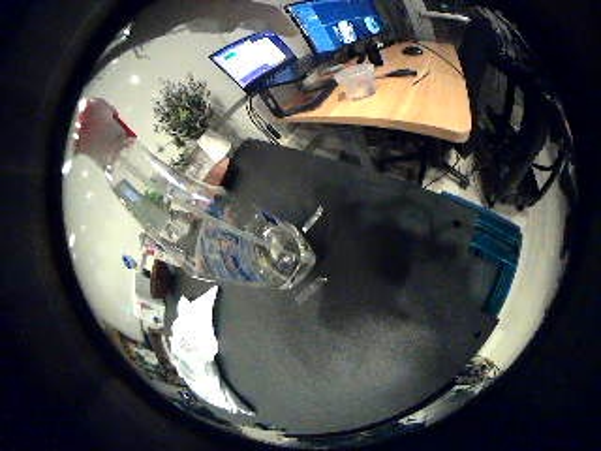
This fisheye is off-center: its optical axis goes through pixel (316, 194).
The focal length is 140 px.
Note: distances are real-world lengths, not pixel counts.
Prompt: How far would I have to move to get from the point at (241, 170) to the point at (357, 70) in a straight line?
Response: approx. 48.9 centimeters

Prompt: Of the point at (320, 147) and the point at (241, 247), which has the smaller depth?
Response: the point at (241, 247)

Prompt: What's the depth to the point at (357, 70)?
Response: approx. 33.2 centimeters

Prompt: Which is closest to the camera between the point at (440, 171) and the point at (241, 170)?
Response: the point at (241, 170)

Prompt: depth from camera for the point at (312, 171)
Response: approx. 25.6 centimeters

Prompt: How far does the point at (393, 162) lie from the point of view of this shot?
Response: approx. 103.8 centimeters

